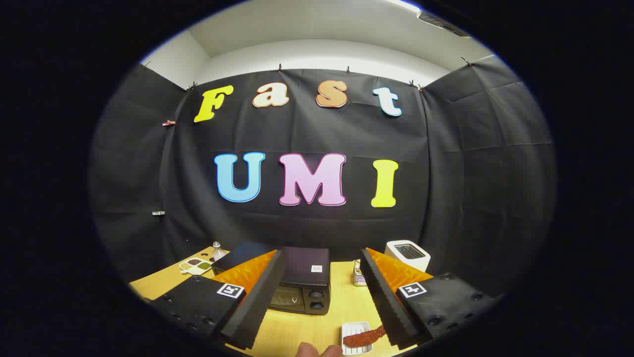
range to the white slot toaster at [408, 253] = 18.3 in.
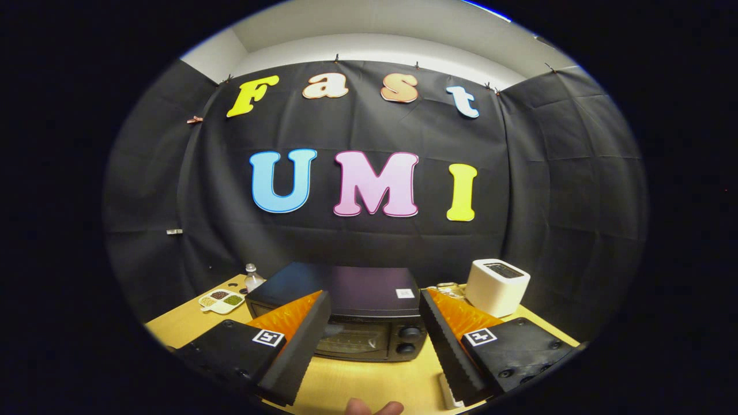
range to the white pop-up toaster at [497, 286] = 15.3 in.
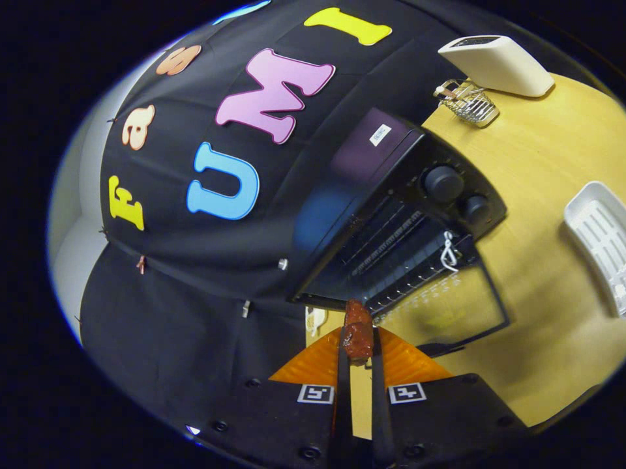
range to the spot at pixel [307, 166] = 27.0 in.
